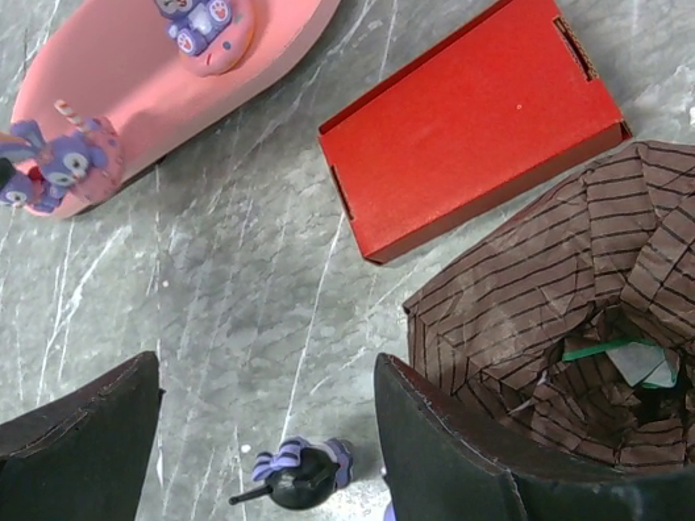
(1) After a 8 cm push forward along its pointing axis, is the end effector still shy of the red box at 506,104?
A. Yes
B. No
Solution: A
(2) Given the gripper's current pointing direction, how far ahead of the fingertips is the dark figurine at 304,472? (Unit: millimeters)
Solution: 17 mm
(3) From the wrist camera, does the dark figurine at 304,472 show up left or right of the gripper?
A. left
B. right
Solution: B
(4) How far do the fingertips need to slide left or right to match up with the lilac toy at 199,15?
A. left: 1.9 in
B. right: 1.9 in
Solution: A
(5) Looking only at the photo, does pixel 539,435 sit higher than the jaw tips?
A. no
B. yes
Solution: A
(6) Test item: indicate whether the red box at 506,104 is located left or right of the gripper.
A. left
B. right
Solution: B
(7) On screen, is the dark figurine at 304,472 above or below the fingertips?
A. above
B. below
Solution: B
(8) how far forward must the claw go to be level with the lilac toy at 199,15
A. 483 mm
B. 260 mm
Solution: B
